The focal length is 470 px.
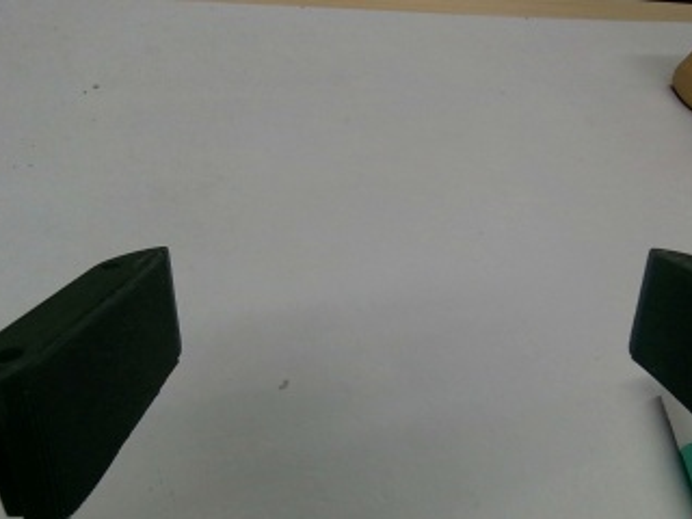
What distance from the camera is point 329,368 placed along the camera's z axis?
0.578 feet

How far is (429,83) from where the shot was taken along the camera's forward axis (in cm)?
30.5

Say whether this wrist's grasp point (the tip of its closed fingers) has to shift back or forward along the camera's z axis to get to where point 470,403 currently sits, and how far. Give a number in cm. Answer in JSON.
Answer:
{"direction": "forward", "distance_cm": 6.5}

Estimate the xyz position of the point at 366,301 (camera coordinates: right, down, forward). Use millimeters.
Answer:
(9, 18, 196)

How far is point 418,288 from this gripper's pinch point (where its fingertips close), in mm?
95

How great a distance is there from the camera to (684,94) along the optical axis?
34.2cm

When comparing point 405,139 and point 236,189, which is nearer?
point 236,189

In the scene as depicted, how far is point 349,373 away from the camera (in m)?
0.176

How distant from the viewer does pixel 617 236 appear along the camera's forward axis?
24.7cm

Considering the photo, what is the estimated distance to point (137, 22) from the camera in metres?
0.290

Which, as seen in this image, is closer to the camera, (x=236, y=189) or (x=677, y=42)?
(x=236, y=189)

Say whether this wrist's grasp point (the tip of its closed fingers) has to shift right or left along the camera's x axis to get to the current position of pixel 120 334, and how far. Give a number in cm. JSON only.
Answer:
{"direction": "left", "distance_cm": 5.2}

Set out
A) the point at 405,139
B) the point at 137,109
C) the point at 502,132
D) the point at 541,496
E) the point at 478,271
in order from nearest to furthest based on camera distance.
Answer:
the point at 541,496, the point at 478,271, the point at 137,109, the point at 405,139, the point at 502,132

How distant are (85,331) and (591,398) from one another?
18.8 cm

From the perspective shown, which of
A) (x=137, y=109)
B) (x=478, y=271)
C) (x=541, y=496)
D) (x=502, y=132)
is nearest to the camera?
(x=541, y=496)

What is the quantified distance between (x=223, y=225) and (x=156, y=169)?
0.046 metres

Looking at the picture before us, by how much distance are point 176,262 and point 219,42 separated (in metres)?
0.168

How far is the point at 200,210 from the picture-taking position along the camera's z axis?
0.690 ft

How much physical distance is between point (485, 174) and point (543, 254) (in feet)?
0.190

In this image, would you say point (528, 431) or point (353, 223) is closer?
point (528, 431)

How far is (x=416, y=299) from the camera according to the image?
0.660 ft

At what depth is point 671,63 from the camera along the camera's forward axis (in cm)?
38.6

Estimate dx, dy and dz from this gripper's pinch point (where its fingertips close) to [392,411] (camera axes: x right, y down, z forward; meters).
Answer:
(0.000, 0.049, 0.059)

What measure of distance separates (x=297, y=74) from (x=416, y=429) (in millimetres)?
217

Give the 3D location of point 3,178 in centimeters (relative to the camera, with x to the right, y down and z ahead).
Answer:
(-14.4, -3.4, 20.4)

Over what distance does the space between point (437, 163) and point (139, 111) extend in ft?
0.518

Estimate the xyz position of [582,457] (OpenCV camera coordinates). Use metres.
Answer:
(0.089, 0.075, 0.171)
